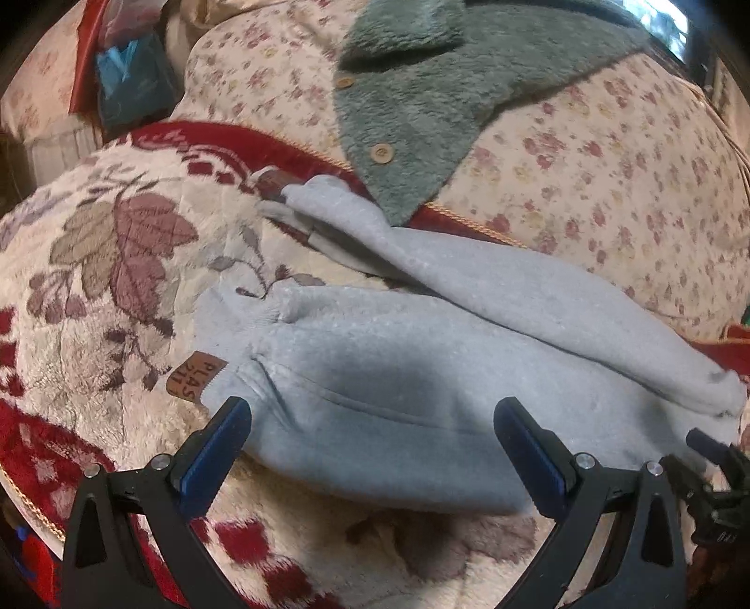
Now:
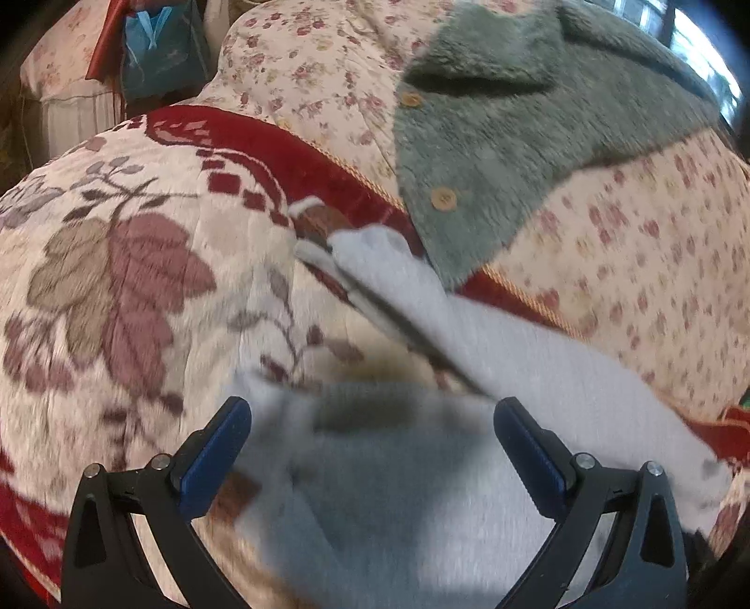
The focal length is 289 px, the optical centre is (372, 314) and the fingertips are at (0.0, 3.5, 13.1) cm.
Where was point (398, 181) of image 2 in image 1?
[343, 148]
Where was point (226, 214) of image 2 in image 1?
[203, 188]
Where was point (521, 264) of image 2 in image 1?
[466, 198]
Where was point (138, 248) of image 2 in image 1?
[137, 215]
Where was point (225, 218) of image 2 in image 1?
[203, 191]
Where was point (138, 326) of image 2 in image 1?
[138, 266]
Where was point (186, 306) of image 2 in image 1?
[175, 252]
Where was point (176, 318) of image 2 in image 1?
[168, 260]
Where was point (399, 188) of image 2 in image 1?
[345, 153]
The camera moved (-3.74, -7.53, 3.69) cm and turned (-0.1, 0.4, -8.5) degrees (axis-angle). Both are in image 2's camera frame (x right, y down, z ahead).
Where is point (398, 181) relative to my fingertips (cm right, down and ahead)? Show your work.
Same point in image 1: (343, 148)
Lens distortion: too large to triangulate
Depth ~ 29.9 cm
Right of the camera ~ 2.9 cm
Down from the camera ~ -14.9 cm
From the fingertips = (right, down, depth) - fingertips = (2.9, -14.9, 29.9) - (0.0, 3.5, 13.1) = (2.9, -18.4, 16.8) cm
Between the fingers? no
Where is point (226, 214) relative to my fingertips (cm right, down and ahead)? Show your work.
Same point in image 1: (203, 188)
Lens distortion: too large to triangulate
Depth ~ 20.8 cm
Right of the camera ~ -12.2 cm
Down from the camera ~ -8.4 cm
From the fingertips = (right, down, depth) - fingertips = (-12.2, -8.4, 20.8) - (0.0, 3.5, 13.1) = (-12.2, -11.9, 7.7) cm
Between the fingers? no
